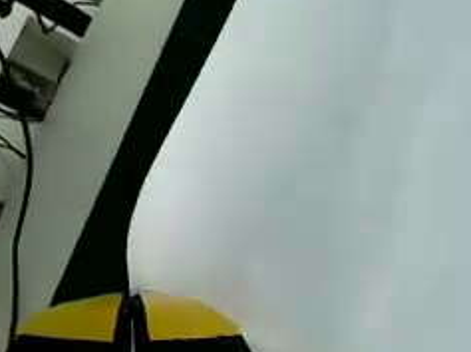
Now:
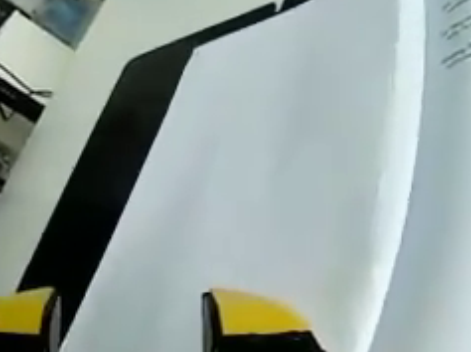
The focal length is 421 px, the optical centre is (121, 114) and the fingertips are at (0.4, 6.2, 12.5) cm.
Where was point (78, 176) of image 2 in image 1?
[158, 77]
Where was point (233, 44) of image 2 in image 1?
out of view
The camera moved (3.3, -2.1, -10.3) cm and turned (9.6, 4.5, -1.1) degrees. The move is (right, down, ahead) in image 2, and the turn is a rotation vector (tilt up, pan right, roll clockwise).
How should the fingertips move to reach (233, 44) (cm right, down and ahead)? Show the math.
Same point in image 1: out of view, so can't triangulate
Estimated depth ≈ 26.9 cm
Right of the camera ≈ 7.4 cm
Down from the camera ≈ -4.6 cm
Offset = (right, down, depth) - fingertips = (7.4, -4.6, 26.9) - (0.4, 6.2, 12.5) = (7.0, -10.8, 14.4) cm
Is that point where the fingertips would close? no
